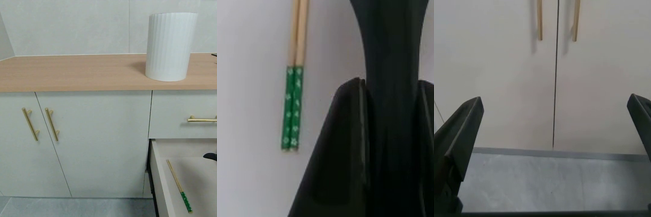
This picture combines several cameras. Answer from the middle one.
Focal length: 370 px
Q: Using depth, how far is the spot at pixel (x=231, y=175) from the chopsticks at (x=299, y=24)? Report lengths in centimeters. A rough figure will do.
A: Close to 15 cm.
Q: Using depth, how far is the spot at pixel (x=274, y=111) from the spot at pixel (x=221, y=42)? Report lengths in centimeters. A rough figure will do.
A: Close to 8 cm.
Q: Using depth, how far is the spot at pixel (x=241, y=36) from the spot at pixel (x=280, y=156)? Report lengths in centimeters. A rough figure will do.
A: Close to 12 cm.
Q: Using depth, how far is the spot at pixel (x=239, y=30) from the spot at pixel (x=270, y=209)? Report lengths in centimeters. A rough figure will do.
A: Close to 17 cm.
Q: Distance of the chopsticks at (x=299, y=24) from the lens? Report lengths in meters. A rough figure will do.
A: Looks like 0.34 m.
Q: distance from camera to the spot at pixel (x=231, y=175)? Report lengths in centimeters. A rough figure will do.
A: It's 35 cm away.
